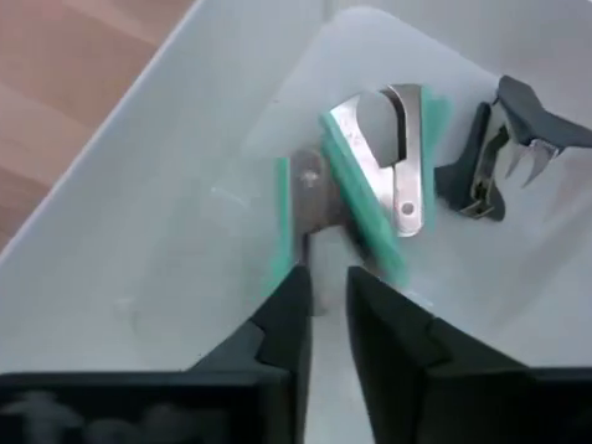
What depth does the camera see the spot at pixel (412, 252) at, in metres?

Around 0.169 metres.

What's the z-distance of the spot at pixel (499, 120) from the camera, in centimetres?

Around 16.7 centimetres.

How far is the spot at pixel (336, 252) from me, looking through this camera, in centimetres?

Around 14.6 centimetres.

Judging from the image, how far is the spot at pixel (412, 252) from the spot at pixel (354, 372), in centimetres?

Around 5.4 centimetres.

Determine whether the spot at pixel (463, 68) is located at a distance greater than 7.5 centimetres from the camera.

Yep.

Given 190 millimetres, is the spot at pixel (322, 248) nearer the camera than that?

Yep.

